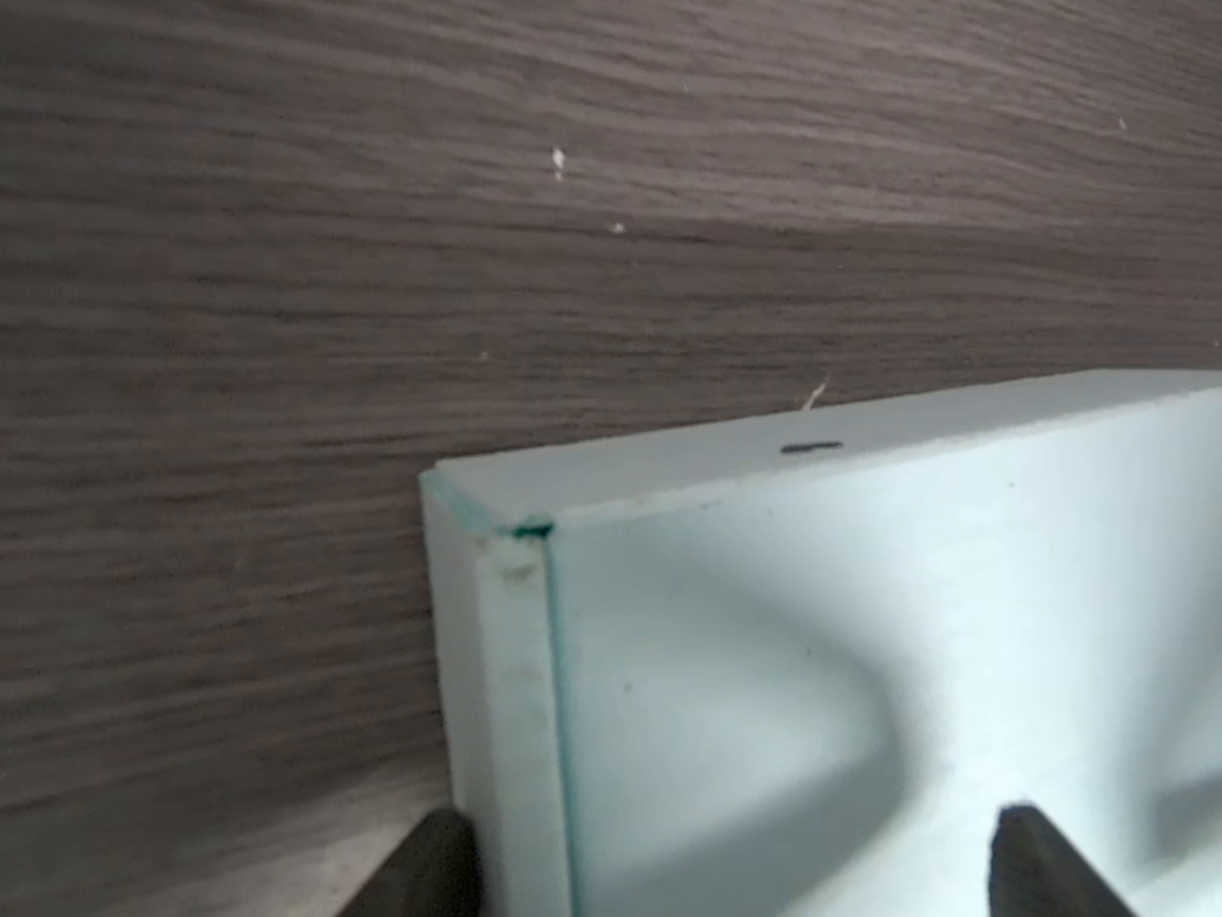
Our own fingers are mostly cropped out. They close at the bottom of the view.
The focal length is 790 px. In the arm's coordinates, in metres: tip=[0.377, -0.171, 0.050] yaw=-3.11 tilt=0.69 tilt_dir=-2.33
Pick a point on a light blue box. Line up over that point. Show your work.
Light blue box: at (805, 633)
Going straight down, the gripper lands at: (720, 864)
Error right in the picture ≈ 0.007 m
Error up in the picture ≈ 0.026 m
Picture right, in the arm's axes = (cos(yaw), sin(yaw)) = (cos(-3.11), sin(-3.11)) = (-1.000, -0.032)
Picture up, in the arm's axes = (-sin(yaw), cos(yaw)) = (0.032, -1.000)
Move = error right · picture right + error up · picture up = 0.007 · (-1.000, -0.032) + 0.026 · (0.032, -1.000) = (-0.006, -0.026) m
New position = tip + move = (0.377, -0.171) + (-0.006, -0.026) = (0.371, -0.197) m
Length of the move = √((-0.006)² + (-0.026)²) = 0.027 m
Already lined up (within 0.02 m)? 0.027 ≥ 0.02, so no
